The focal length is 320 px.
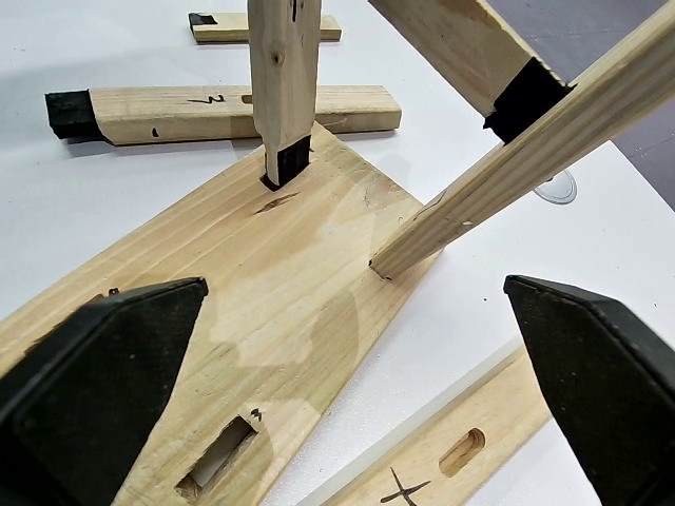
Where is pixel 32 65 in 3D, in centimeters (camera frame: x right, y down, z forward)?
(-23.9, -15.3, 23.5)

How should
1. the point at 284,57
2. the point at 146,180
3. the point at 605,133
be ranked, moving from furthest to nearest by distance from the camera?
the point at 146,180 > the point at 284,57 > the point at 605,133

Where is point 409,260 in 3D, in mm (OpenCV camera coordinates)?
(35, -4, 182)

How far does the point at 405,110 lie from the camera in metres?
0.305

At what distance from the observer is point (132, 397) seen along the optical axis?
2.69 inches

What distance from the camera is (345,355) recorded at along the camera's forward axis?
0.173 meters

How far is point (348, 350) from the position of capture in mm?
175

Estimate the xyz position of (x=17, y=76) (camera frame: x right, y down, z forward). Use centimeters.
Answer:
(-24.4, -14.1, 22.9)

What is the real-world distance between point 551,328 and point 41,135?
30.5cm

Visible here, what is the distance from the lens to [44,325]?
0.151m

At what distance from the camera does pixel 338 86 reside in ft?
0.867

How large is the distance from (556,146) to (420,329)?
5.32 inches

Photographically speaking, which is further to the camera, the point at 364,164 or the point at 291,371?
the point at 364,164

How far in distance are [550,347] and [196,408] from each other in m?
0.144

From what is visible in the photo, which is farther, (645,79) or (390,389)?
(390,389)

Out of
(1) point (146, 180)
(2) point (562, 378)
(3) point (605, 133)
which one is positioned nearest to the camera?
(2) point (562, 378)

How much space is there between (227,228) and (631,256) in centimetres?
34.0

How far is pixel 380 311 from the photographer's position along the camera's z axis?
0.616 feet

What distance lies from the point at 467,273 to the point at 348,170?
0.116 meters

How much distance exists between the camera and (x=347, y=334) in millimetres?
178

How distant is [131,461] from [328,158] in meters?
0.201

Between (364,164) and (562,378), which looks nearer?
(562,378)

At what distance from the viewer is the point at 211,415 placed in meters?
0.146
